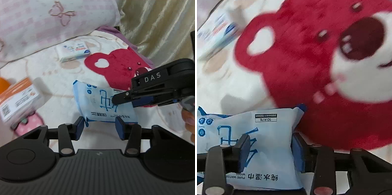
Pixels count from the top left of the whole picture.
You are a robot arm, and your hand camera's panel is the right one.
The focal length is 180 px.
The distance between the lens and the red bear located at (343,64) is 0.162 m.
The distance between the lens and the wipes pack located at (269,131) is 0.140 m.
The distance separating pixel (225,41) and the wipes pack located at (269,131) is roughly 0.150 m.
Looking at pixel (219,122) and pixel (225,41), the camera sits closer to pixel (219,122).
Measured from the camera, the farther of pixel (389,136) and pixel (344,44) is pixel (344,44).
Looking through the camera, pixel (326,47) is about 0.171 m away.
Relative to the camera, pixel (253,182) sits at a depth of 0.133 m.
